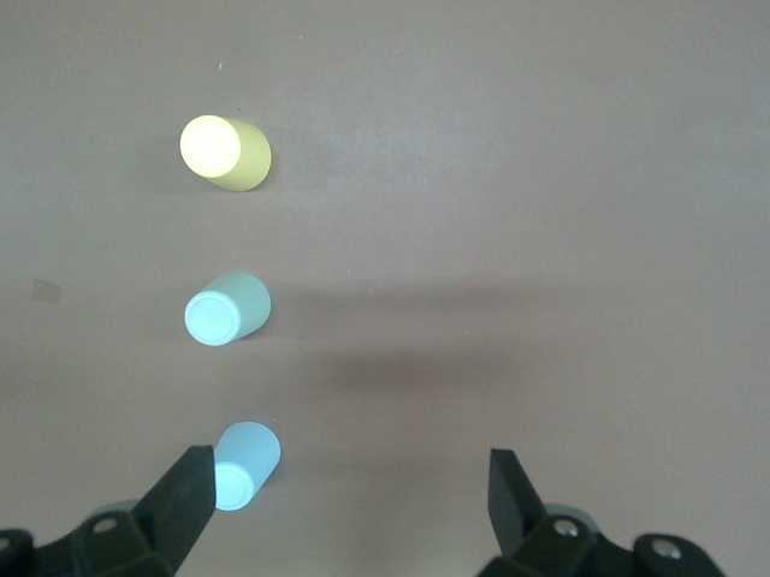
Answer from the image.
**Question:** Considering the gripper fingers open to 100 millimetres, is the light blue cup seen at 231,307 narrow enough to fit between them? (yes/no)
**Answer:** yes

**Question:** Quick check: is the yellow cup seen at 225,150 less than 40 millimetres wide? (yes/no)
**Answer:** no

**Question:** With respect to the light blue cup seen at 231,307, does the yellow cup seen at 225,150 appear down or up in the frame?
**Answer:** up

